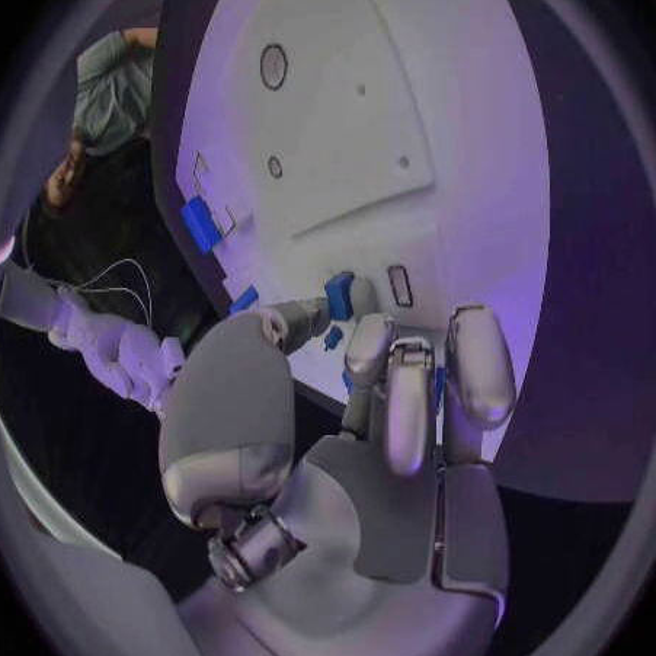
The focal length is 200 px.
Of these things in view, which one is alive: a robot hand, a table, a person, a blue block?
Person

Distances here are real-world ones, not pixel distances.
What is the Euclidean distance between the point at <447, 186> and the point at <306, 144>?
74 millimetres

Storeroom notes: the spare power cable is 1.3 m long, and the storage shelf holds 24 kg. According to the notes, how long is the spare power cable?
1.3 m

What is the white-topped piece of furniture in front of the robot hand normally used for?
Holding things to work on

Estimate how far from the lens the small blue peg at <341, 291> is.
120 millimetres

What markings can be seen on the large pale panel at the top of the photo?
It has rounded shapes with dark outlines.

